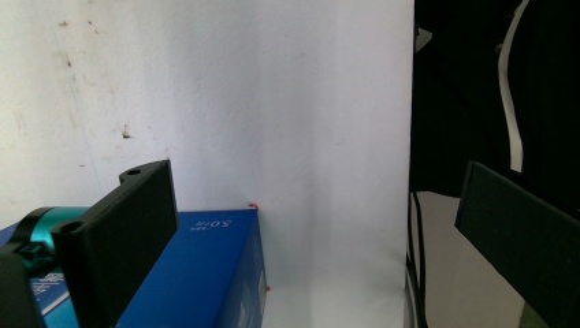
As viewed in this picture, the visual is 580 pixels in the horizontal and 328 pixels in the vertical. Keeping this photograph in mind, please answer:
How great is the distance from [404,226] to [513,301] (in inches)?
46.87

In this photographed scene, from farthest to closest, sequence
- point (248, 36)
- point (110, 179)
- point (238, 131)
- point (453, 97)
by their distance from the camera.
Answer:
point (453, 97) → point (110, 179) → point (238, 131) → point (248, 36)

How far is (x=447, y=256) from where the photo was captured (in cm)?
105.3

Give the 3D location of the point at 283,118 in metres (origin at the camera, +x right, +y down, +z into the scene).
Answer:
(-0.006, -0.041, 0.263)

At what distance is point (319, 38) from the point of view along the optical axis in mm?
243

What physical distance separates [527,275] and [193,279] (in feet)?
0.58

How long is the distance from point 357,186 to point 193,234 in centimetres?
15.2

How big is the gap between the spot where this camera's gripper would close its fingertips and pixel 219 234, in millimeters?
157

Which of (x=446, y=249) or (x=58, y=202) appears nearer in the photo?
(x=58, y=202)

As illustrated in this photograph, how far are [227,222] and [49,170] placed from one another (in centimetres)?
18.7

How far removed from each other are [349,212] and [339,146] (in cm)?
6.6

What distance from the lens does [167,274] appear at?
199 millimetres

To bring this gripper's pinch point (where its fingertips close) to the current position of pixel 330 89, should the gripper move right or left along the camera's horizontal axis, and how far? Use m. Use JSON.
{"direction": "right", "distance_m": 0.025}

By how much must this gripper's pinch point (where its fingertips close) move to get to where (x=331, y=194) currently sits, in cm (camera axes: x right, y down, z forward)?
(3.0, 2.2, 16.8)

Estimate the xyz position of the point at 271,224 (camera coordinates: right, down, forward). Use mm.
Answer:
(-18, 60, 294)

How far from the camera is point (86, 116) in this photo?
271 mm

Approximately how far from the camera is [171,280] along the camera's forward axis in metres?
0.19

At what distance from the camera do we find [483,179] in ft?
0.28

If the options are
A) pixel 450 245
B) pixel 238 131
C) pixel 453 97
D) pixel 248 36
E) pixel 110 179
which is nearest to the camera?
pixel 248 36

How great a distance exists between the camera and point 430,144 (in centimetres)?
36.6

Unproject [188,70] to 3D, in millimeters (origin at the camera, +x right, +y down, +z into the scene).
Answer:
(-88, -81, 255)

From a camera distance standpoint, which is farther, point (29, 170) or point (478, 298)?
point (478, 298)

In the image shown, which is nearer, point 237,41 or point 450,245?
point 237,41

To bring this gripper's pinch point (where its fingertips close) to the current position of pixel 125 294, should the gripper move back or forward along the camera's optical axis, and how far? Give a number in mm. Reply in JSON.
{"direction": "back", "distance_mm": 44}

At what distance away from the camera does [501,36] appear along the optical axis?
0.32 metres

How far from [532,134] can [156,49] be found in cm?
39.3

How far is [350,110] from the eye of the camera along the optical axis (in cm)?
25.8
